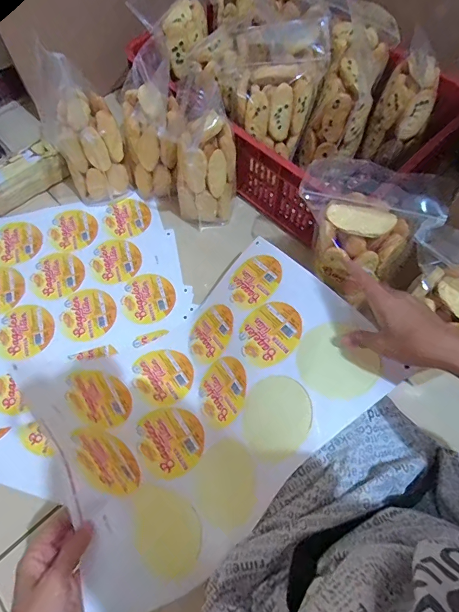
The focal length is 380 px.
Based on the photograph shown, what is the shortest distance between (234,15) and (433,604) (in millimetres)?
952

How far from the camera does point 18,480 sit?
21.04 inches

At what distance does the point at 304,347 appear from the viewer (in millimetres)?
482

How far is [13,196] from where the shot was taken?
72.3 cm

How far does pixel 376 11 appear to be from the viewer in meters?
0.667

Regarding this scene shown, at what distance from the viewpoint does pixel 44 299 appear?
66.7cm

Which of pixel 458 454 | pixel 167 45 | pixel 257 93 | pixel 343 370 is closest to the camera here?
pixel 343 370

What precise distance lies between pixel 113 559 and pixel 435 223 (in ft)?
1.763

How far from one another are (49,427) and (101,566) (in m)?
0.149

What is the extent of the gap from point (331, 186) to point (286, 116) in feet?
0.661

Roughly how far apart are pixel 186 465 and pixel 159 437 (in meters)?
0.055

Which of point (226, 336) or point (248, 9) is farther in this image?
point (248, 9)

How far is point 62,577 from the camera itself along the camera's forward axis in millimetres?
355

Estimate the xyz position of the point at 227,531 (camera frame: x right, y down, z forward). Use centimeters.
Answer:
(-0.3, 26.6, 45.5)

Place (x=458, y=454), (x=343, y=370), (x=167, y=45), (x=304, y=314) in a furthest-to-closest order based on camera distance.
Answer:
(x=167, y=45)
(x=458, y=454)
(x=304, y=314)
(x=343, y=370)

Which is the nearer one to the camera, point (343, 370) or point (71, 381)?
point (343, 370)

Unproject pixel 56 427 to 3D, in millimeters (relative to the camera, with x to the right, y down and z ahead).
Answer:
(-197, 138, 438)

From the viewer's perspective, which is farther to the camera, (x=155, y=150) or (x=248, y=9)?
(x=248, y=9)

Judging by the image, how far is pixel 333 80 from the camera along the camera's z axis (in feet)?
2.244

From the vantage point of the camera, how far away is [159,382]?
586 millimetres

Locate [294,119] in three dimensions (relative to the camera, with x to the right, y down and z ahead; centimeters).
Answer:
(11.7, -33.7, 69.6)

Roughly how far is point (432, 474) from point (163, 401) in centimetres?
36.9

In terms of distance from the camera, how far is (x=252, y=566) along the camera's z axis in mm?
387
